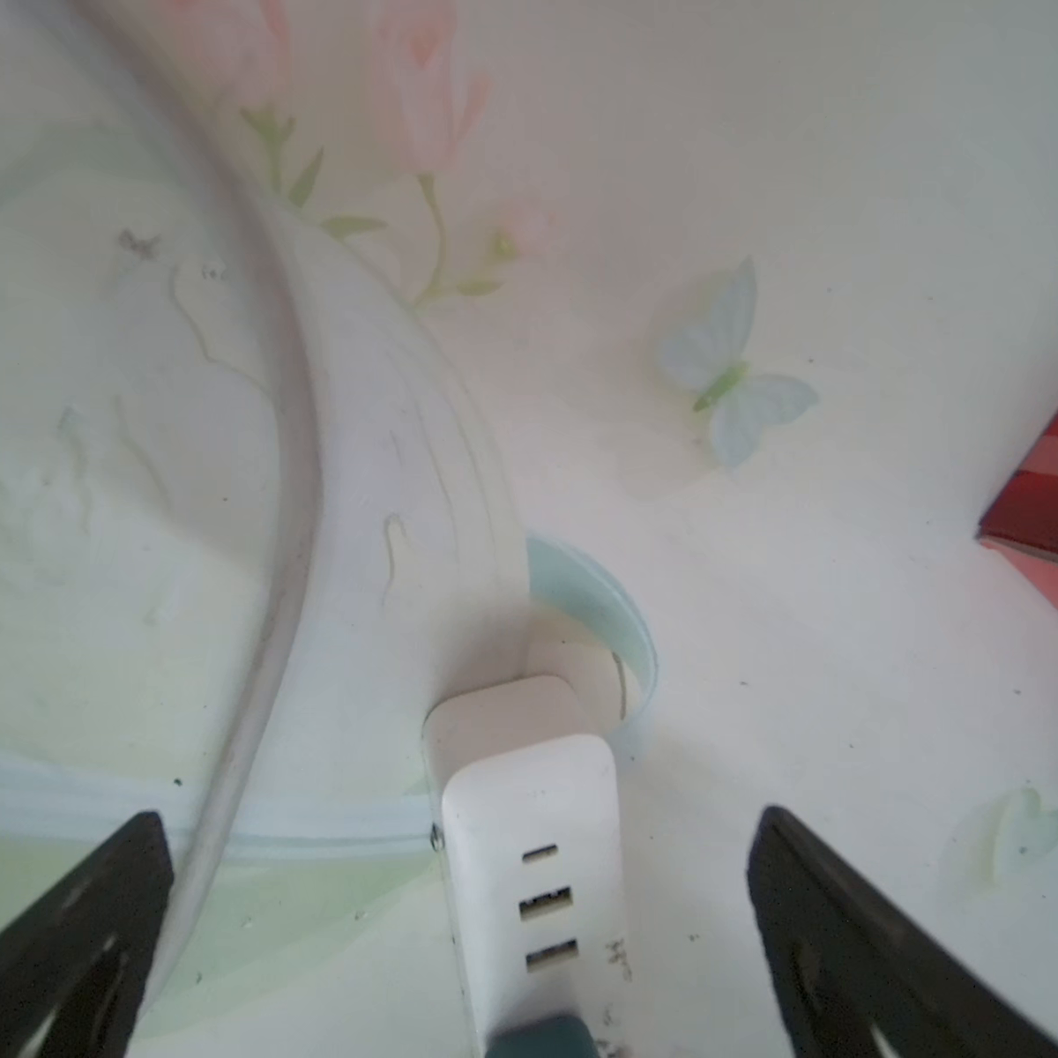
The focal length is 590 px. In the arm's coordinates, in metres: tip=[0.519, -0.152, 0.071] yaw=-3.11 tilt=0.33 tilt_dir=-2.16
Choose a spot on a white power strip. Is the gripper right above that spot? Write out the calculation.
White power strip: at (517, 758)
Going straight down, the gripper lands at: (424, 688)
Offset right in the picture ≈ 0.017 m
Offset up in the picture ≈ -0.006 m
Picture right, in the arm's axes = (cos(yaw), sin(yaw)) = (cos(-3.11), sin(-3.11)) = (-1.000, -0.032)
Picture up, in the arm's axes = (-sin(yaw), cos(yaw)) = (0.032, -1.000)
Move = offset right × picture right + offset up × picture up = 0.017 × (-1.000, -0.032) + (-0.006) × (0.032, -1.000) = (-0.017, 0.005) m
Target = tip + move = (0.519, -0.152) + (-0.017, 0.005) = (0.502, -0.147) m
Distance to move = √((-0.017)² + 0.005²) = 0.018 m
Lined up (within 0.02 m)? 0.018 < 0.02, so yes
